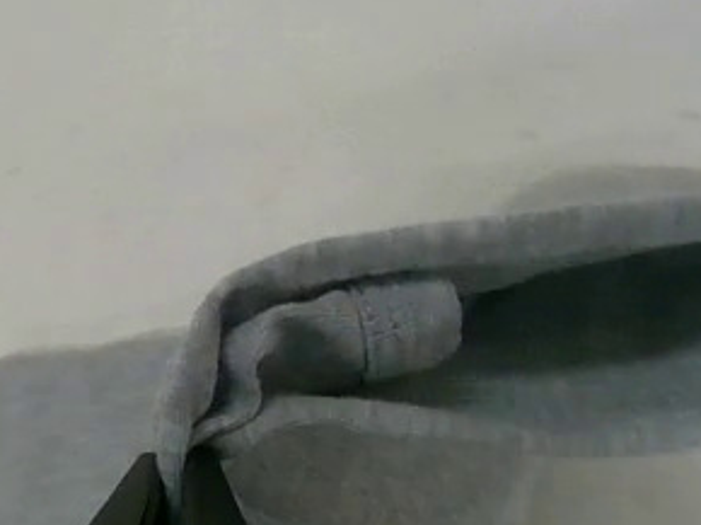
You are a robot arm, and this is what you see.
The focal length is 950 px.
Input: Estimate the distance between the camera and the point at x=255, y=315.
Output: About 5.6 inches
Input: Estimate the distance between the camera and the point at x=349, y=226.
Output: About 15.0 inches
Input: Estimate the distance between the camera and the point at x=264, y=158.
Output: About 16.2 inches
Input: Estimate the distance between the camera and the point at x=646, y=514.
Output: About 11.8 inches
Input: Estimate the distance between the camera and the point at x=209, y=153.
Output: About 16.9 inches
Input: Estimate the distance between the camera and the point at x=332, y=153.
Output: About 15.6 inches
